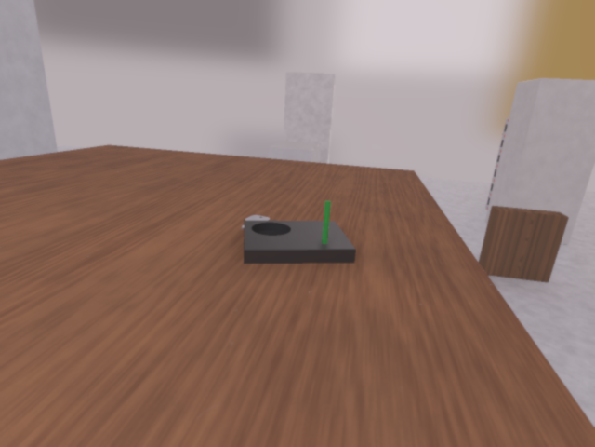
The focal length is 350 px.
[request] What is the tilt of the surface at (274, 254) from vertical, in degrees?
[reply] 1°
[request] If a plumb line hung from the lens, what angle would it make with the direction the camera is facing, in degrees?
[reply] 71°
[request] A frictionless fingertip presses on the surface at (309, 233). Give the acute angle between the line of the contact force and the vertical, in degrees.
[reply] 0°
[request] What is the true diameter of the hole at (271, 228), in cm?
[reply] 3.4 centimetres
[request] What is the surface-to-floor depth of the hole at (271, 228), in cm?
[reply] 0.8 centimetres
